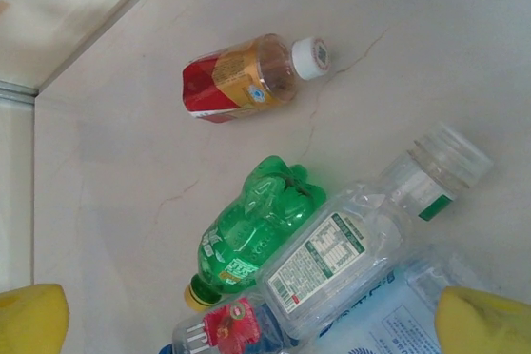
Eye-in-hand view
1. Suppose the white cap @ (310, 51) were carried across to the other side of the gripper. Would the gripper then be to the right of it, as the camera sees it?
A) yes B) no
A
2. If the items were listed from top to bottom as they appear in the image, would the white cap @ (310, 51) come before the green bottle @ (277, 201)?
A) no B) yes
B
